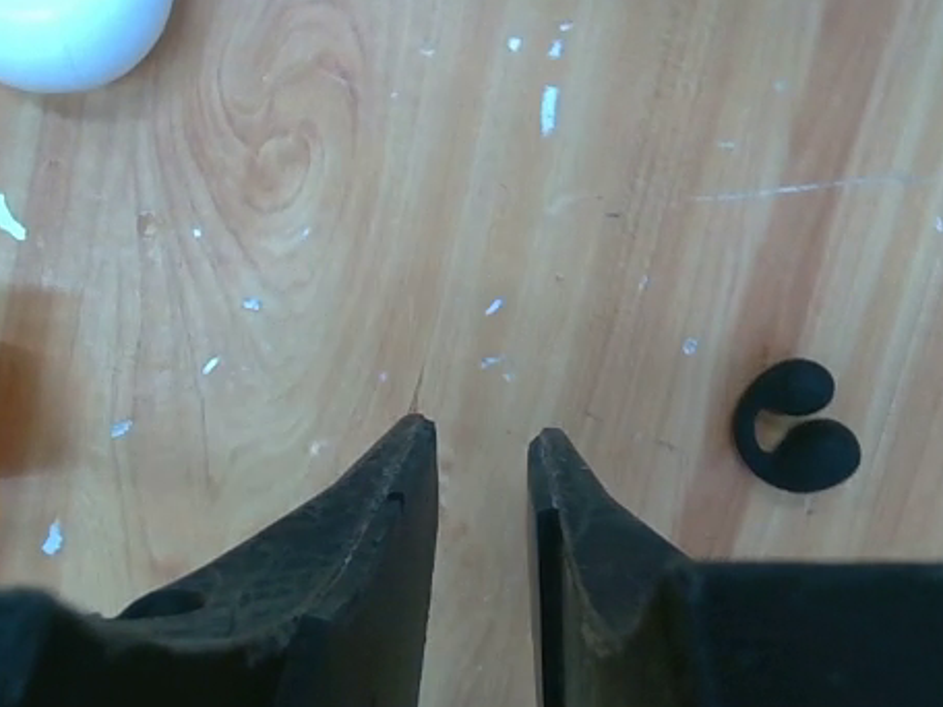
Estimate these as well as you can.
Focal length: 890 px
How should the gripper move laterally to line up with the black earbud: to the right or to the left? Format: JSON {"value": "right"}
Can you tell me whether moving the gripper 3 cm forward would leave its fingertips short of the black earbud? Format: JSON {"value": false}
